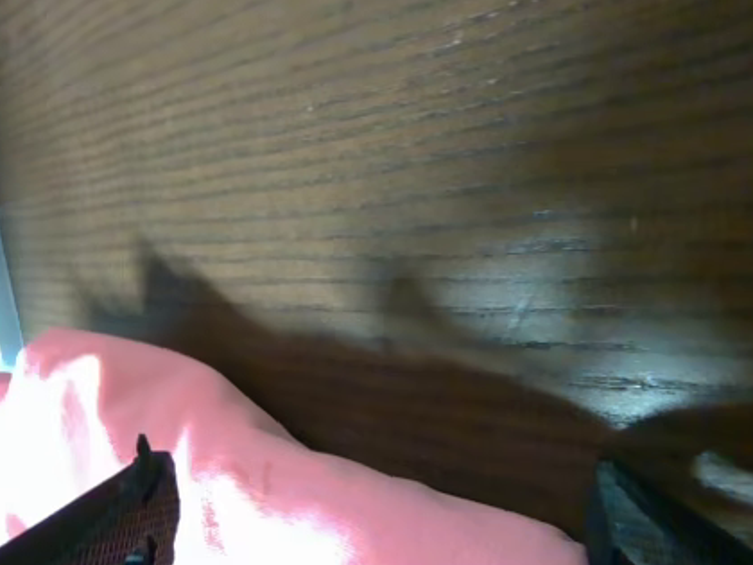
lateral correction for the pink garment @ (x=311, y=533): left
